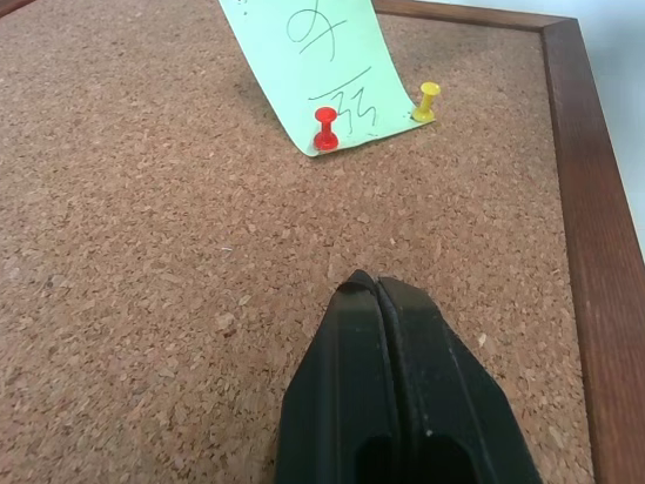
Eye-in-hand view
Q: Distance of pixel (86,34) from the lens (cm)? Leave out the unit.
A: 22.1
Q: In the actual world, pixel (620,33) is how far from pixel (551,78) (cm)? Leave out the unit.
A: 9.8
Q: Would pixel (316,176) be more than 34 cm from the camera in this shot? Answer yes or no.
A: No
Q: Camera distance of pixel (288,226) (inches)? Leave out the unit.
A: 5.1
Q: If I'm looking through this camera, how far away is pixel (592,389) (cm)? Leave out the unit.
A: 9.3
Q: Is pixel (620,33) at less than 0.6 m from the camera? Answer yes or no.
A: Yes
